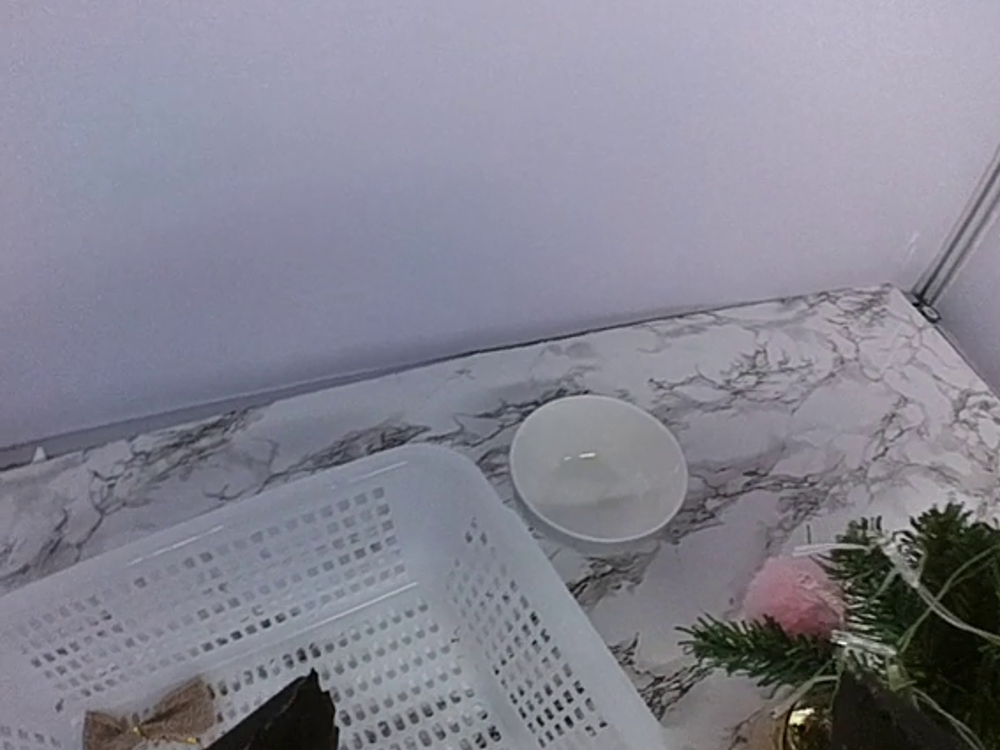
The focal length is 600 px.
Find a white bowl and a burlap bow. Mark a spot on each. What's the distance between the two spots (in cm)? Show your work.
White bowl: at (597, 470), depth ≈ 42.9 cm
Burlap bow: at (182, 713), depth ≈ 27.8 cm
Difference in the image plane ≈ 29.5 cm
Depth difference = 42.9 - 27.8 = 15.1 cm
Distance = sqrt(difference in the image plane^2 + depth difference^2) = sqrt(29.5^2 + 15.1^2) = 33.1 cm
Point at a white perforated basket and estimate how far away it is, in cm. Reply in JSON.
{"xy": [381, 572], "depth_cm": 35.2}
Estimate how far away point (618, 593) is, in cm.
39.9
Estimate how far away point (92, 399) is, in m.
0.382
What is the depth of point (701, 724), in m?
0.344
